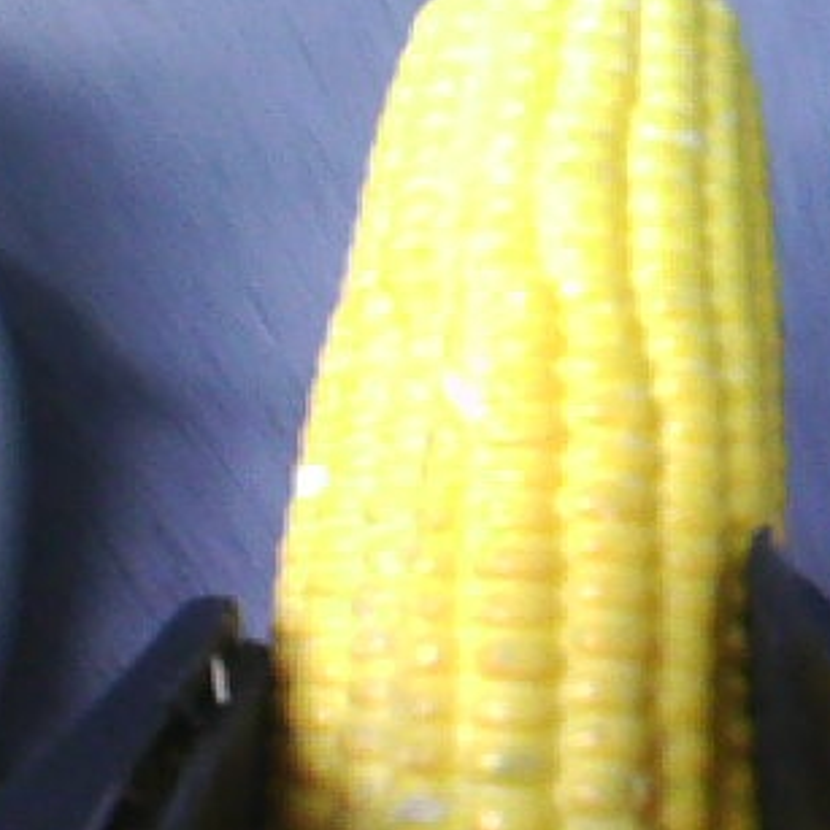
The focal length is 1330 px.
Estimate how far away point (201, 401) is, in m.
0.293
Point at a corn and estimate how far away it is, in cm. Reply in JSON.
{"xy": [550, 439], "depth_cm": 9.9}
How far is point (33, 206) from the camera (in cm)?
33.5
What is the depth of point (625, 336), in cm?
10.6
